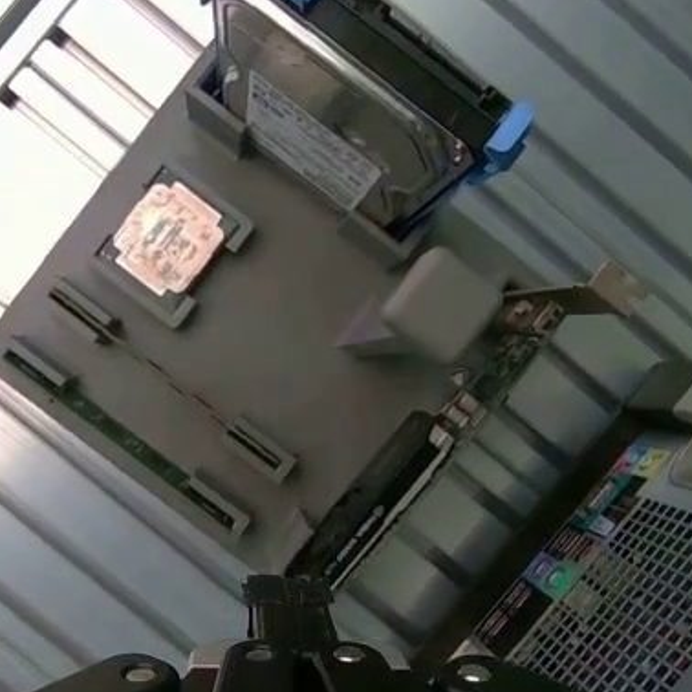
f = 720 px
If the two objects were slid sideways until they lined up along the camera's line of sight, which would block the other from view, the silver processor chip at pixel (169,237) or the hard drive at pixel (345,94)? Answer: the hard drive
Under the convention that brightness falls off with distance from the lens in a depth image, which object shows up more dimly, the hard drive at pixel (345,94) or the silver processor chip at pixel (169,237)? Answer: the silver processor chip
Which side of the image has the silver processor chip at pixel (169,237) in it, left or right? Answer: left
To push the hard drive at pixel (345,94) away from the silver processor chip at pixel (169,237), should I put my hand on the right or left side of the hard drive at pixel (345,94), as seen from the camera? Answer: left
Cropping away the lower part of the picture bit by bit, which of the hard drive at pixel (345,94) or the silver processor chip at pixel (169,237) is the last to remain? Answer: the hard drive
